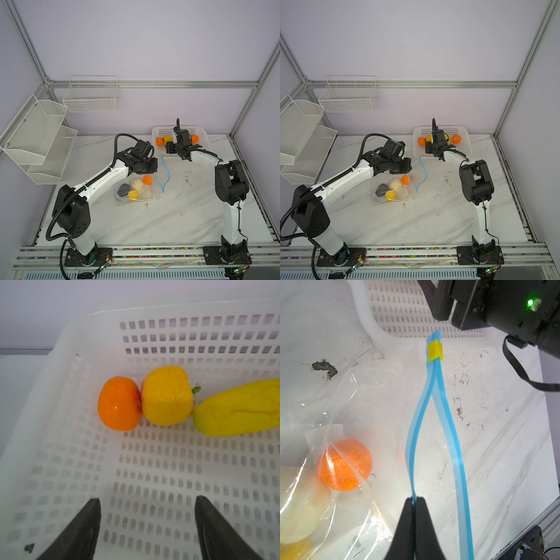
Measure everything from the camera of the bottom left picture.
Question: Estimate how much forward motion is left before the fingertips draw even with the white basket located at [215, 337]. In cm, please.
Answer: 11.6 centimeters

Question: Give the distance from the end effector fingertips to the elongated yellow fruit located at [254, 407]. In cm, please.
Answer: 13.1 centimeters

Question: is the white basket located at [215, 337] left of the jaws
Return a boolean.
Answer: false

